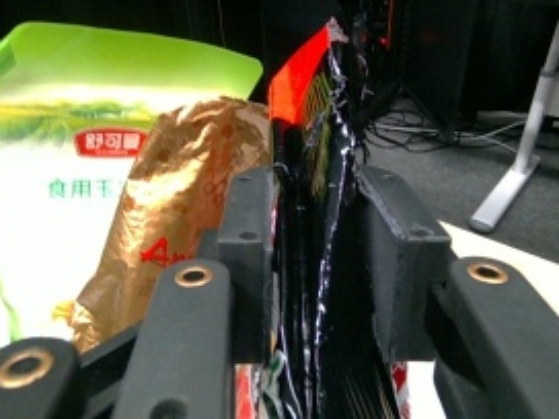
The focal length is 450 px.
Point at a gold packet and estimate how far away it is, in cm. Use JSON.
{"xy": [206, 144], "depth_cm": 19.1}
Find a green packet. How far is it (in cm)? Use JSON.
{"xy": [52, 107], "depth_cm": 22.8}
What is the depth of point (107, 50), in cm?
22.3
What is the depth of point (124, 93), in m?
0.239
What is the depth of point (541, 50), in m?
1.735
